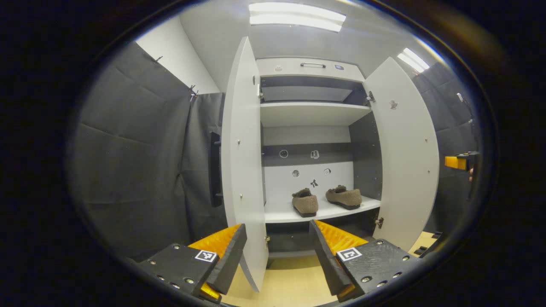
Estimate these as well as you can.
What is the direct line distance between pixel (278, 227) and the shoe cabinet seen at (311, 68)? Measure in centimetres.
87.1 centimetres
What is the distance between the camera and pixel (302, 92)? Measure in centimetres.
58.3 centimetres
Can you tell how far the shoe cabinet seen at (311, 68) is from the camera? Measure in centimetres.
50.9 centimetres
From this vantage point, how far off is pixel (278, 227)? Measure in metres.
0.555 metres
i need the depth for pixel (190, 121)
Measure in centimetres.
96.7 centimetres
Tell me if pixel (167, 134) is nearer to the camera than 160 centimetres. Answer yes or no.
Yes
